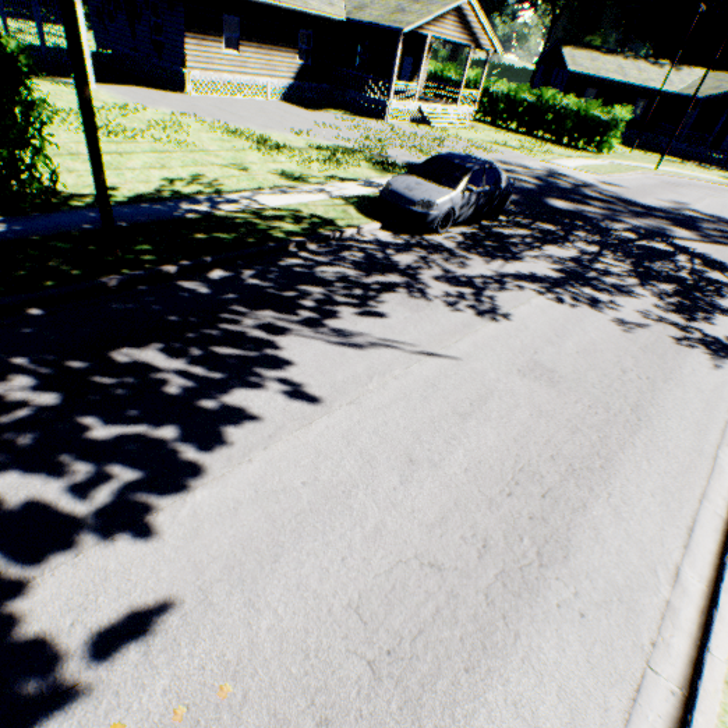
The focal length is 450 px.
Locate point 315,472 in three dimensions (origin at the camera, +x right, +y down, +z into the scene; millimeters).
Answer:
(-537, 1211, 4893)

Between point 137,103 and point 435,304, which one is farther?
point 137,103

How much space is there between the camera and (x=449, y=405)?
6285mm

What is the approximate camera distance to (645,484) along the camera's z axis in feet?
18.5

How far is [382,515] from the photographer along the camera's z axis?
15.0 feet

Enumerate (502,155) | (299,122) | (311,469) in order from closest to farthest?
(311,469) → (299,122) → (502,155)

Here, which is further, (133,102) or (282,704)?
(133,102)

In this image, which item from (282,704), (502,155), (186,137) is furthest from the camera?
(502,155)

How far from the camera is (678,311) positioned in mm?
10719

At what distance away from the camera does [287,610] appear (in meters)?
3.63

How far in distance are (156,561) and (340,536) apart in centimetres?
166

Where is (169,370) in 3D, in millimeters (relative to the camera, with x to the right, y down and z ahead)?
(-2573, 97, 5890)

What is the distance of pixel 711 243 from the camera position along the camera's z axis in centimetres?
1688

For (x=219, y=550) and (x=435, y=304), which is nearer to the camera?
(x=219, y=550)

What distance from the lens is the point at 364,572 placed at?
4.02 m

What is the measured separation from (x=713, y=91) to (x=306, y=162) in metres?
42.0

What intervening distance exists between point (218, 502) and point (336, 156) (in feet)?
54.4

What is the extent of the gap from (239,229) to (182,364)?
4.94 m

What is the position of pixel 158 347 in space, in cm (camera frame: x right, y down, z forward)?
(-288, -21, 625)

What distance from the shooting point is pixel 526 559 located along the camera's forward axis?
4424 mm

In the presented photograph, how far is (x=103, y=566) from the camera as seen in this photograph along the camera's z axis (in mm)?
3673

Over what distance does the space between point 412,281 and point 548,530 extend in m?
6.03

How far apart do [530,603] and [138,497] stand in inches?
153
